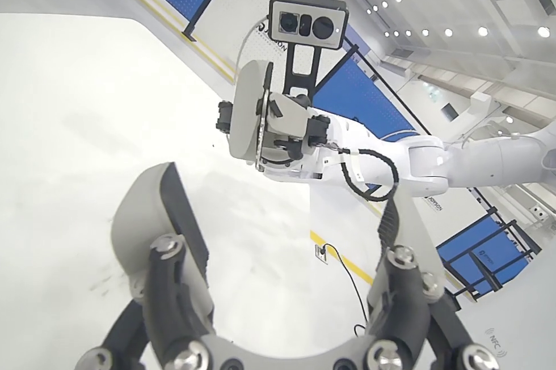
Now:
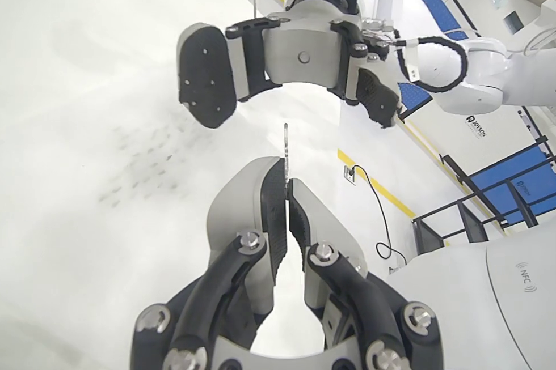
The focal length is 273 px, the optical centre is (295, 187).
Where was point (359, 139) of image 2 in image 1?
[328, 218]
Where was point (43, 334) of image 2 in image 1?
out of view
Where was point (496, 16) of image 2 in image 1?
[434, 108]
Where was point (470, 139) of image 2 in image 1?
[430, 214]
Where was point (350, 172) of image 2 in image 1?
[322, 251]
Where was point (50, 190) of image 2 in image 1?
[44, 280]
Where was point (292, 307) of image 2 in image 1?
out of view
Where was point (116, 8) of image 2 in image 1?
[115, 113]
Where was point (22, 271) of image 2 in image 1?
[11, 365]
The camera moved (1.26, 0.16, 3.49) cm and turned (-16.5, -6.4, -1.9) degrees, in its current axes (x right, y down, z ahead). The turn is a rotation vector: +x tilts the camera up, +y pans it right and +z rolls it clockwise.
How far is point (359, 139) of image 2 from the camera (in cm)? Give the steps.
In image 1: (328, 218)
Lens distortion: small
Without the rotation = (328, 218) rotated by (16.5, 6.4, 1.9) degrees = (360, 140)
Disparity in x = 360 − 359 = 1 px, too small to triangulate
Depth by eye ≈ 264.8 cm
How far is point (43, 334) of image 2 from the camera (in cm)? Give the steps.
In image 1: out of view, so can't triangulate
Depth by eye ≈ 16.1 cm
